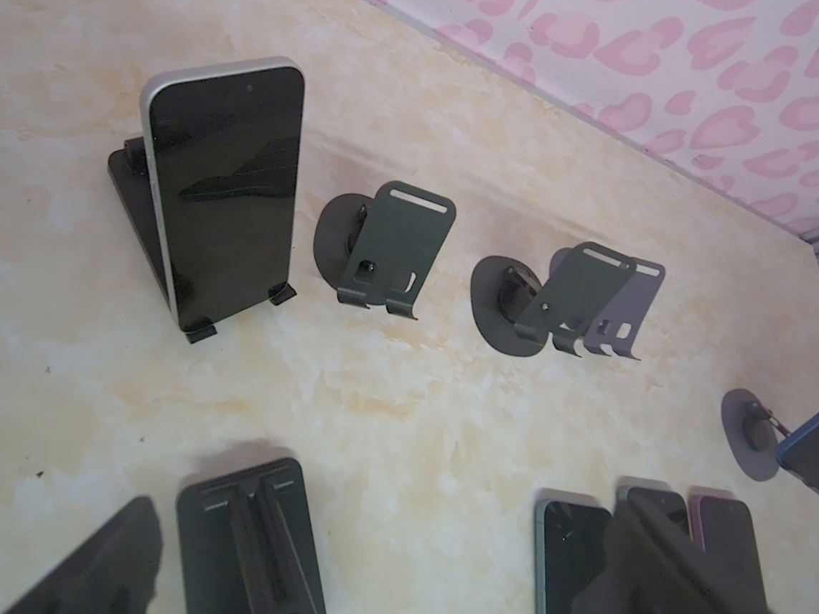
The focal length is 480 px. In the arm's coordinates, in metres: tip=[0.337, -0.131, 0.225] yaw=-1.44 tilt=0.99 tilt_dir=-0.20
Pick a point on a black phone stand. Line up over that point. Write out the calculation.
Black phone stand: pixel (576, 296)
Spot straight below the gripper: (212, 510)
Error right in the picture: about 0.227 m
Error up in the picture: about 0.128 m
Picture right, in the arm's axes = (cos(yaw), sin(yaw)) = (cos(-1.44), sin(-1.44)) = (0.130, -0.991)
Picture up, in the arm's axes = (-sin(yaw), cos(yaw)) = (0.991, 0.130)
Move = error right * picture right + error up * picture up = 0.227 * (0.130, -0.991) + 0.128 * (0.991, 0.130) = (0.156, -0.208) m
Goal = tip + move = (0.337, -0.131) + (0.156, -0.208) = (0.493, -0.339) m
Distance to move = sqrt(0.156^2 + (-0.208)^2) = 0.260 m
Lined up before moving (within 0.02 m)? 0.260 >= 0.02, so no
